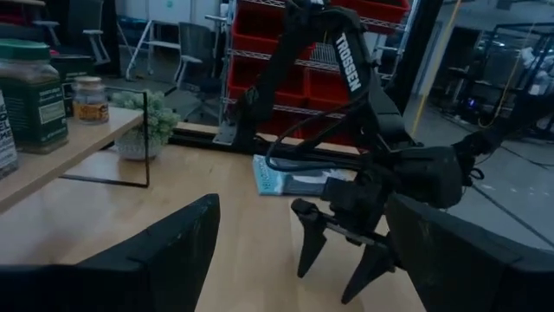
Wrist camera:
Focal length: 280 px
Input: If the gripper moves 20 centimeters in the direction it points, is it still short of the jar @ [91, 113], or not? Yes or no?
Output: Yes
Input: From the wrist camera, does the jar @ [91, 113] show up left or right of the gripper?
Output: Left!
